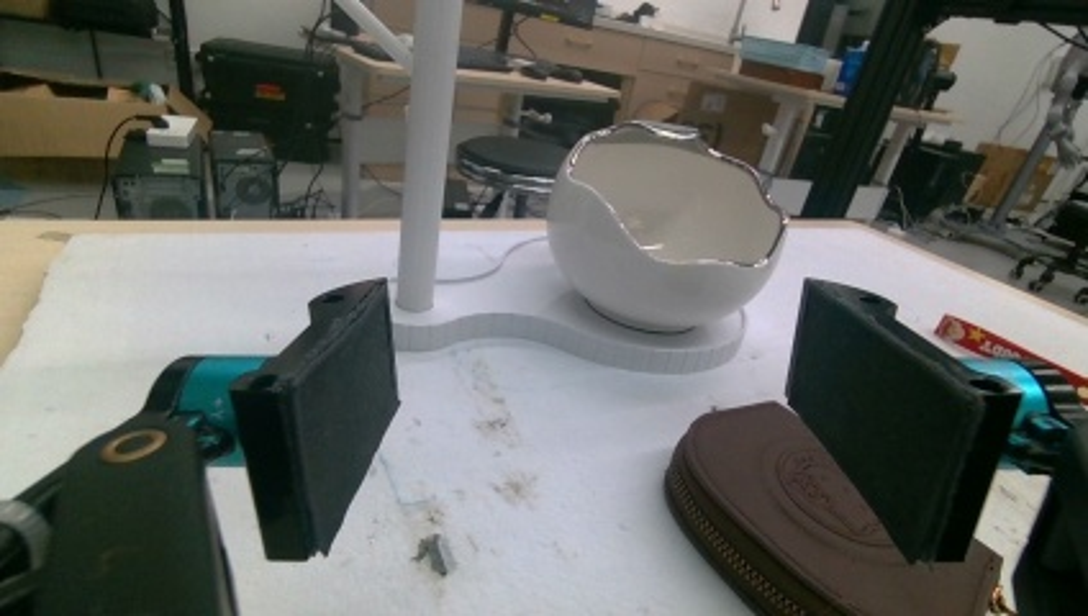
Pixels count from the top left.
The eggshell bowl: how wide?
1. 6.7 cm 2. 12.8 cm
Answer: 2
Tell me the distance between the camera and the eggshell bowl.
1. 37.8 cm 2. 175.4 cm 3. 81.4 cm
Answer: 1
